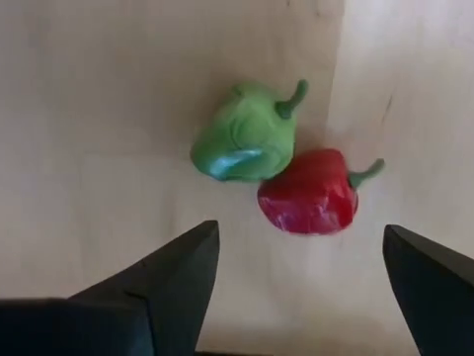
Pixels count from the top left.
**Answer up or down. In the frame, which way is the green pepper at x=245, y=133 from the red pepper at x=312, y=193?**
up

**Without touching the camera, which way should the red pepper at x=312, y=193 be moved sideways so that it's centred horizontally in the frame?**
left

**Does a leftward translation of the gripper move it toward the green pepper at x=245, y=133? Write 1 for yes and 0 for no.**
1

